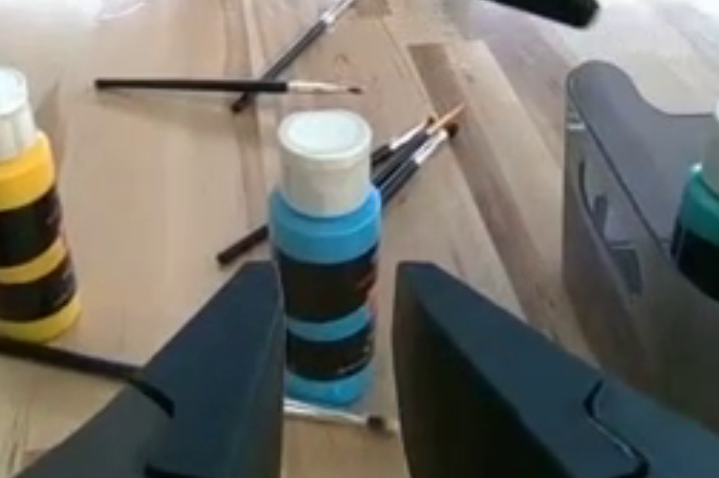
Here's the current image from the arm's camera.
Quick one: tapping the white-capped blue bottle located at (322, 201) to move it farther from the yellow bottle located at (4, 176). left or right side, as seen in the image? Left.
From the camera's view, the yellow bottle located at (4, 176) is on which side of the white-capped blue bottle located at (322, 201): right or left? Left.
